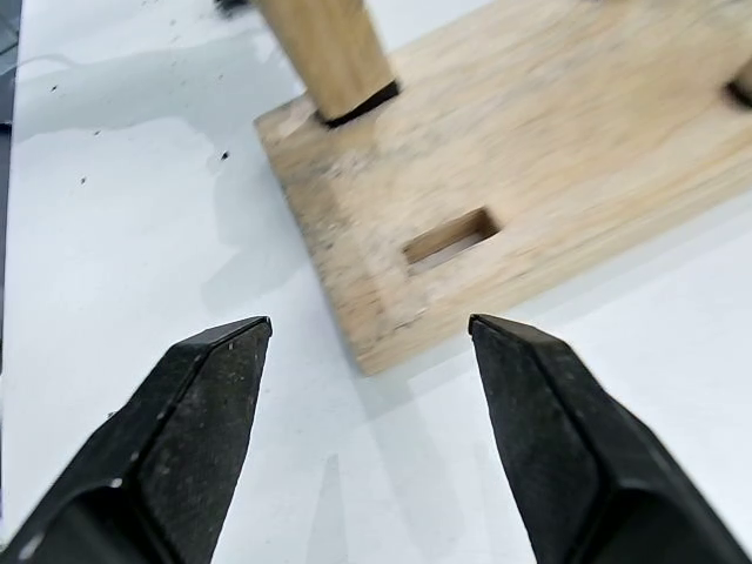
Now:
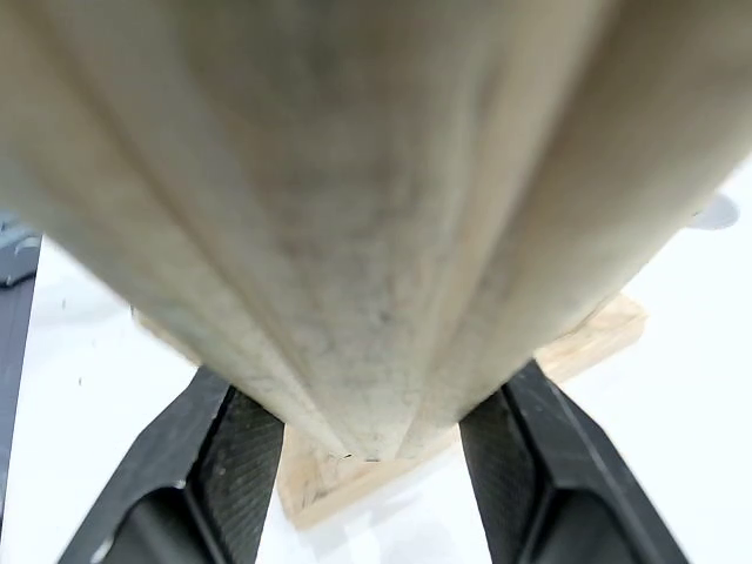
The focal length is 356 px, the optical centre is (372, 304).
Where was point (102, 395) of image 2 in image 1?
[108, 190]
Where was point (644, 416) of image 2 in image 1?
out of view
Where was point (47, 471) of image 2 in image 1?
[47, 277]
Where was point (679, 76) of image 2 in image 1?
out of view
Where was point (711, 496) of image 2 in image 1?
out of view
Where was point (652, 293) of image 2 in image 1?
out of view
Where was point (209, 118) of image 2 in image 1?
out of view
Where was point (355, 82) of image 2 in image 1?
out of view
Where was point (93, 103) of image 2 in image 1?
out of view
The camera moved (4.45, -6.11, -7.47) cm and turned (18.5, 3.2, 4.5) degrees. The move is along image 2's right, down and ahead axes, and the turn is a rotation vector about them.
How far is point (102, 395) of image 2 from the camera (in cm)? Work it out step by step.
In image 1: (108, 190)
Lens distortion: small
With the camera's turn undone = (108, 190) rotated by (-18.5, -3.2, -4.5) degrees = (84, 328)
Shift in y = 328 − 395 = -67 px
Pixels from centre = 328 − 304 = 24 px
Depth = (focal length × move down − pixels from centre × move ahead) / shift = (356 × (-6.11) − 24 × (-7.47)) / (-67) = (-2175.16 − (-179.28)) / (-67) = -1995.88 / (-67) = 29.8 cm
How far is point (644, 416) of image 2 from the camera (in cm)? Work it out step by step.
In image 1: out of view, so can't triangulate
Estimated depth ≈ 20.5 cm
